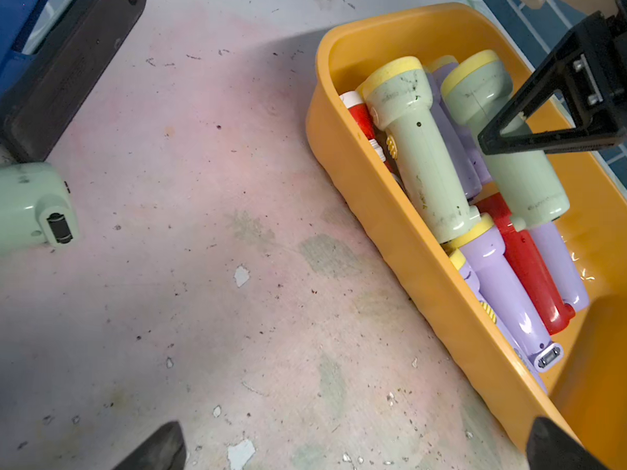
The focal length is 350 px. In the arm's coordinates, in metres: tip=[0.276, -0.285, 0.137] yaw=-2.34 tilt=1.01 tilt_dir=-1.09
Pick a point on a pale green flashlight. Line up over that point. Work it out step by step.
Pale green flashlight: pixel (515, 164)
Where the gripper would land: (254, 418)
Offset right in the image ~ 0.149 m
Offset up in the image ~ 0.152 m
Image right, in the arm's axes = (cos(yaw), sin(yaw)) = (cos(-2.34), sin(-2.34)) = (-0.696, -0.718)
Image up, in the arm's axes = (-sin(yaw), cos(yaw)) = (0.718, -0.696)
Move = offset right * image right + offset up * image up = 0.149 * (-0.696, -0.718) + 0.152 * (0.718, -0.696) = (0.005, -0.213) m
New position = tip + move = (0.276, -0.285) + (0.005, -0.213) = (0.281, -0.498) m
Distance to move = sqrt(0.005**2 + (-0.213)**2) = 0.213 m
Lined up already (within 0.02 m)? 0.213 >= 0.02, so no
